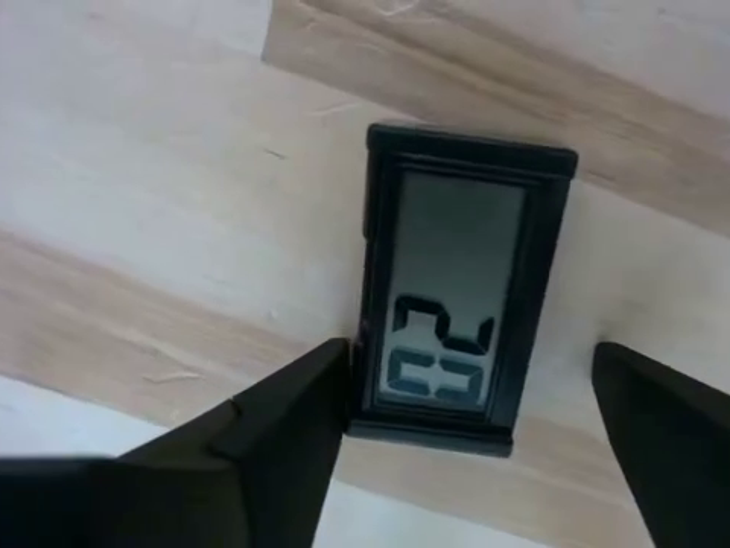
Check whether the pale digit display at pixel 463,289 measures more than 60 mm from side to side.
no
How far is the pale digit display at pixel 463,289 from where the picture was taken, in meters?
The pale digit display at pixel 463,289 sits about 0.096 m away.
